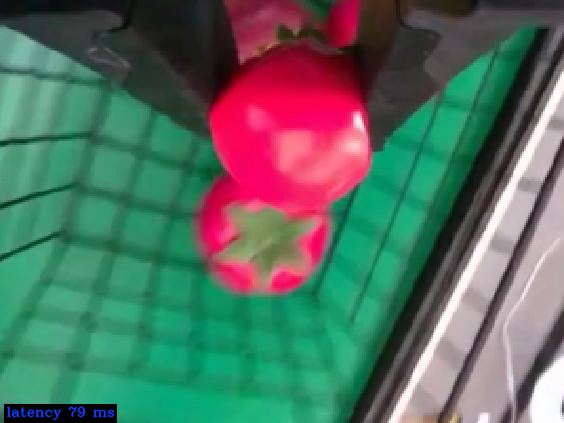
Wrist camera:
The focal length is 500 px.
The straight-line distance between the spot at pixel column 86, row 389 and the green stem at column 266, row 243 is 15.9 cm.
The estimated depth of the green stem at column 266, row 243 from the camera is 23.5 cm.
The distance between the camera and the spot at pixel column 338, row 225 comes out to 31.3 cm.
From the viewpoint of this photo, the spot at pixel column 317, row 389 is 33.9 cm away.
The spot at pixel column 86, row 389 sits 30.9 cm from the camera.
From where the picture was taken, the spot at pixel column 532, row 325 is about 138.5 cm away.
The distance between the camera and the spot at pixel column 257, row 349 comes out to 32.2 cm.
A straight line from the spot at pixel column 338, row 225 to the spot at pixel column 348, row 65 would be 23.5 cm long.
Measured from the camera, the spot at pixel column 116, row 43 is 6.5 cm away.
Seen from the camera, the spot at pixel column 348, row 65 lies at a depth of 8.2 cm.
